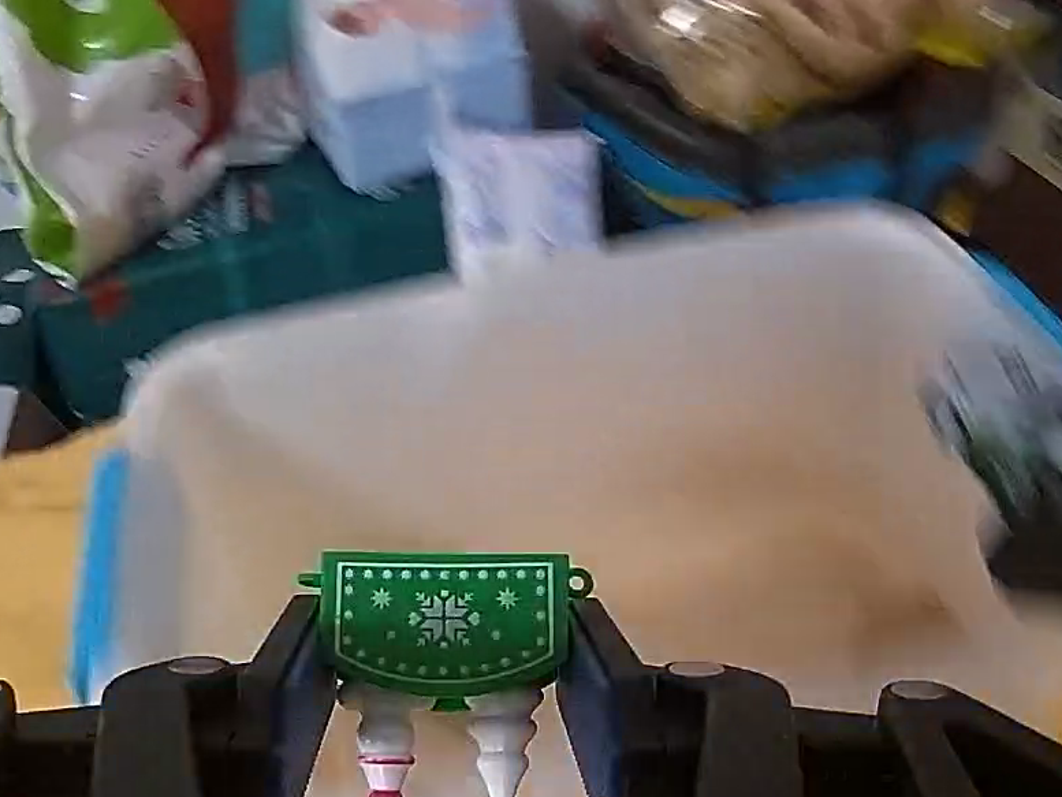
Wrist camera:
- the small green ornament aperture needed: 2.0 centimeters.
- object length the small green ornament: 3.3 centimeters.
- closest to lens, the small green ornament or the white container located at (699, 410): The small green ornament.
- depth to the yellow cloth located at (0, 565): 45.3 centimeters.
